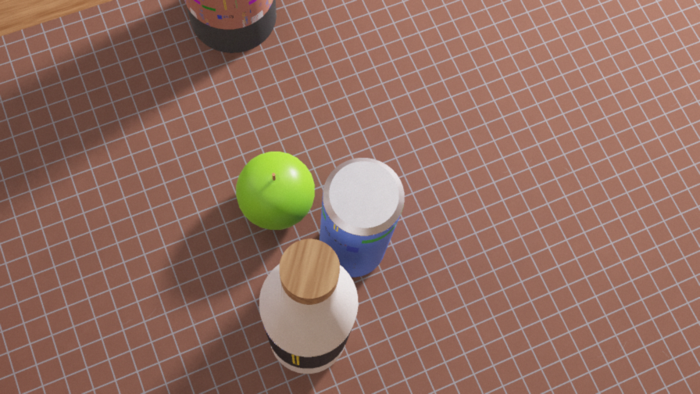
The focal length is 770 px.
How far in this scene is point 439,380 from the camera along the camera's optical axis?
0.594 meters

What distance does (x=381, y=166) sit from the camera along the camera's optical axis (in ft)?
1.646

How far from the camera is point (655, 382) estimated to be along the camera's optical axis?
0.602 m

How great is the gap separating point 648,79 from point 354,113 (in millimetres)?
264

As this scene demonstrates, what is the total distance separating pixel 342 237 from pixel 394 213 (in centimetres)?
3.9

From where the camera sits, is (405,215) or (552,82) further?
(552,82)

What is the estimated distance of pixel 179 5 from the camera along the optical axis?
2.236 feet

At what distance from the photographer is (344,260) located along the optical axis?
56.3 centimetres

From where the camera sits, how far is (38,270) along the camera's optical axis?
60.3 centimetres

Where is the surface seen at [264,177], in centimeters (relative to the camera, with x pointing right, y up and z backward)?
(-6.4, 1.5, -57.8)

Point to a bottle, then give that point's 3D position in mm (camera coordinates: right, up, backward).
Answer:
(308,307), at (-22, -57, -400)

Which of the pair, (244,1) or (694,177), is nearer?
(244,1)

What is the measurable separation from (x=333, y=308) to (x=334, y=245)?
112mm

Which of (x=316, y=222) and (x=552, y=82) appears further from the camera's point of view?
(x=552, y=82)

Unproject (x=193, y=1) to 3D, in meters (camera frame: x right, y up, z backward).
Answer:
(-0.124, 0.154, -0.609)

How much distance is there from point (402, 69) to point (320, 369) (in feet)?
0.881

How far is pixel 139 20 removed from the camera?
67.5 centimetres

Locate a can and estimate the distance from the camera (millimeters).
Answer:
(360, 213), 491 millimeters

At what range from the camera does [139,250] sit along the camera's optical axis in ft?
2.008
